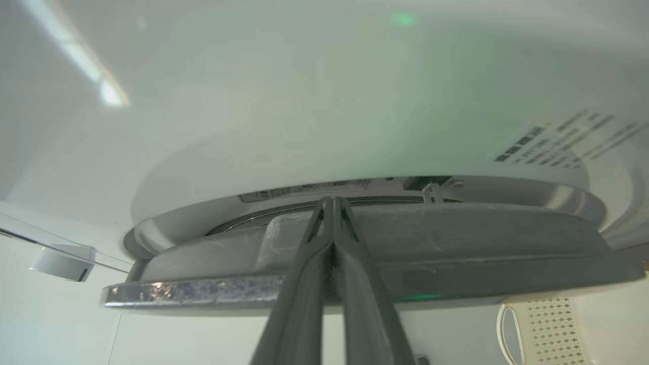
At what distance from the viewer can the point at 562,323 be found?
39.9cm

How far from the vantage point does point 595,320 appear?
37.9 centimetres

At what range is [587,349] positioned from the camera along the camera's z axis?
1.243ft
